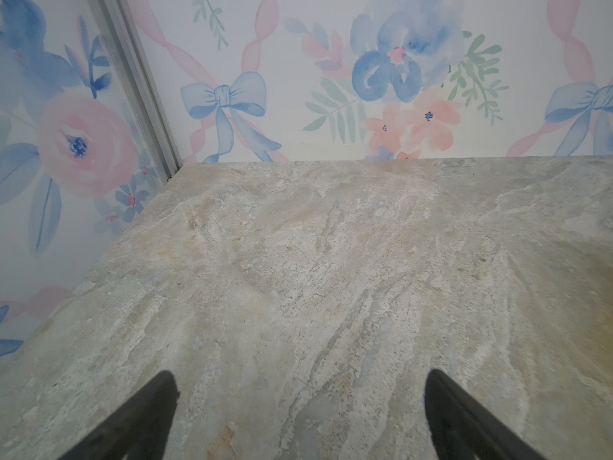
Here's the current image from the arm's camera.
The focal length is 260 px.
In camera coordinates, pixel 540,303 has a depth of 223 millimeters.
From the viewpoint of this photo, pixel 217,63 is 398 millimeters away.
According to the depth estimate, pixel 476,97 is 399 millimeters from the camera.
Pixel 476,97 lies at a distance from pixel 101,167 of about 556 millimeters.
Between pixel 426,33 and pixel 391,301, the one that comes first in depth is pixel 391,301.
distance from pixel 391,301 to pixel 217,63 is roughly 403 millimeters
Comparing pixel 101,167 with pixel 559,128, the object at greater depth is pixel 559,128.
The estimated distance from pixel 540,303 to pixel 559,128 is 341 millimeters.
